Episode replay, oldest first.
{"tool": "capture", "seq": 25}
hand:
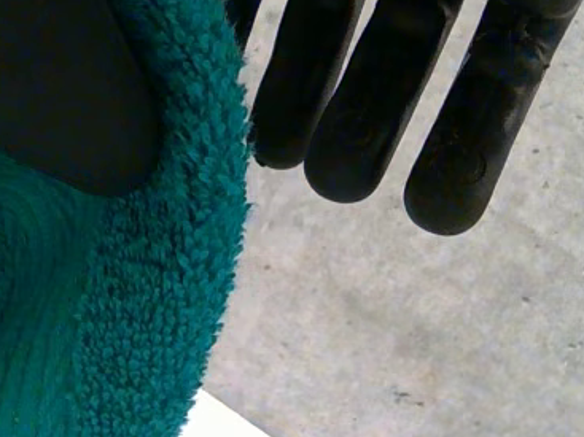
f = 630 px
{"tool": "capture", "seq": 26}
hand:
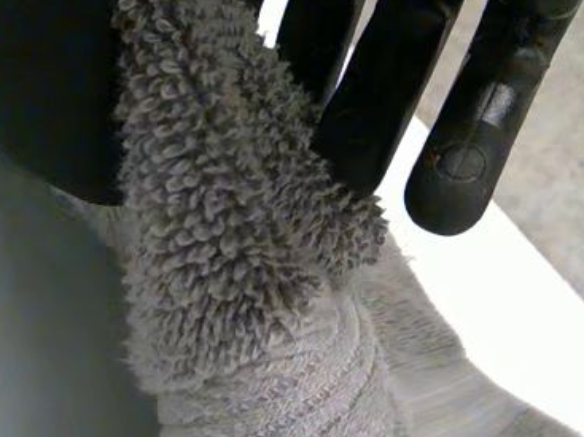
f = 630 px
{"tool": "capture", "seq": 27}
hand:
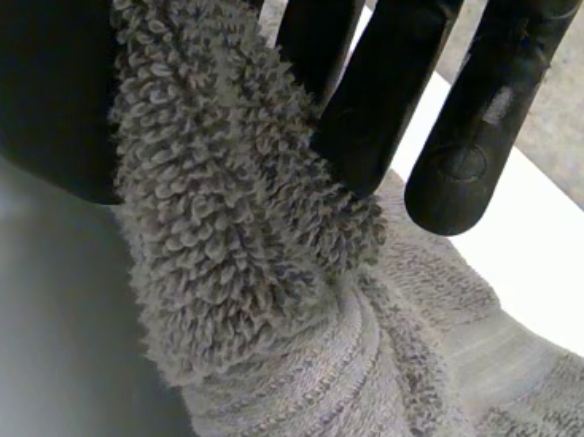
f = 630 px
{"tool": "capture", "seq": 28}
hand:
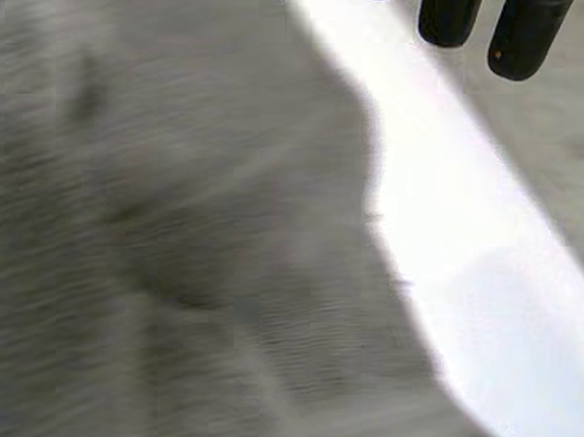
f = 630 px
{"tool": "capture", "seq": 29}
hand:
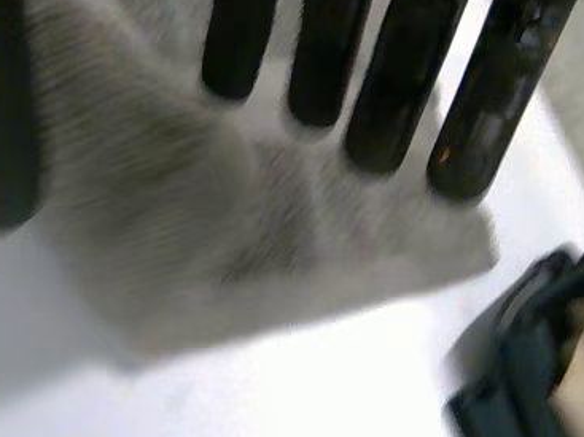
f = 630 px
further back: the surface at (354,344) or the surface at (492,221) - the surface at (492,221)
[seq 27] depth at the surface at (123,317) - 6.5 inches
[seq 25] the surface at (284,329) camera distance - 24.5 inches
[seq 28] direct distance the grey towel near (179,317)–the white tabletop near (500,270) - 13.1 inches
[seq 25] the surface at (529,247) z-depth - 23.2 inches
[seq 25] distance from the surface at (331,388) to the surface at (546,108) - 13.1 inches
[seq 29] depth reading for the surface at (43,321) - 6.1 inches
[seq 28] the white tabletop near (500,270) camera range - 20.2 inches
